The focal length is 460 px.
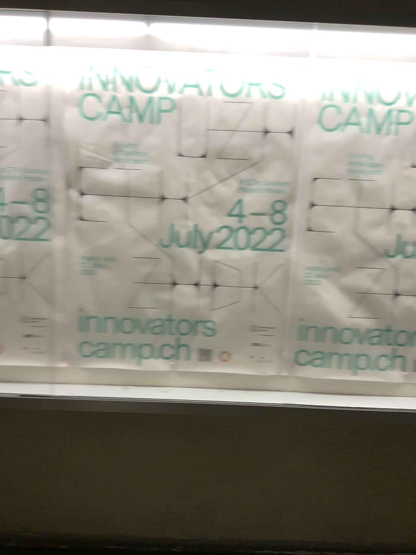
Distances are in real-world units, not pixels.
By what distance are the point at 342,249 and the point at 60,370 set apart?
4.09 ft

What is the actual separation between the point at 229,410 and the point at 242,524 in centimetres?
63

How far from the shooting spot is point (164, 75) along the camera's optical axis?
1724mm

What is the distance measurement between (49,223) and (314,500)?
1634mm

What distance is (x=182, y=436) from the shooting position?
6.55 feet

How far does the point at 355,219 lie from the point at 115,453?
1.41 meters

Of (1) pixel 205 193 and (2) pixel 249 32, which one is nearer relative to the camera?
(2) pixel 249 32

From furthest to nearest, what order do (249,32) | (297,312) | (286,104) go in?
(297,312) → (286,104) → (249,32)

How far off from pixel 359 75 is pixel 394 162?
347 millimetres

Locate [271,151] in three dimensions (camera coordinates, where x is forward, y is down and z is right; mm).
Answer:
(1766, -456, 243)

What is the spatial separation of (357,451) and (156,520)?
0.94 m

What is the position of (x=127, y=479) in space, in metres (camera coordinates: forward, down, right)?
(2.03, 0.91, -0.35)

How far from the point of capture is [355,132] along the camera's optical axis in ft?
5.73

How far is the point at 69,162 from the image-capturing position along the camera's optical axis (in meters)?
1.77

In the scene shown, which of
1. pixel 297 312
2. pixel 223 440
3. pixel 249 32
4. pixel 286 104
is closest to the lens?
pixel 249 32

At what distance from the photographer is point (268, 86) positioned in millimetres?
1728

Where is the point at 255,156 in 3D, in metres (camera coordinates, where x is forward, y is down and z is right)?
(1.77, -0.44, 0.19)

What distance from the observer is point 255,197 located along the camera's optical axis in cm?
180

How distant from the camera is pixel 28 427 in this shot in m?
2.00

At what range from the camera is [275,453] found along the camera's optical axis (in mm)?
2006

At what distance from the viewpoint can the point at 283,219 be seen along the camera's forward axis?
5.93 feet

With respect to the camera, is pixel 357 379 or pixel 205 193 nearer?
pixel 205 193

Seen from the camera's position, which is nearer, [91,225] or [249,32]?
[249,32]
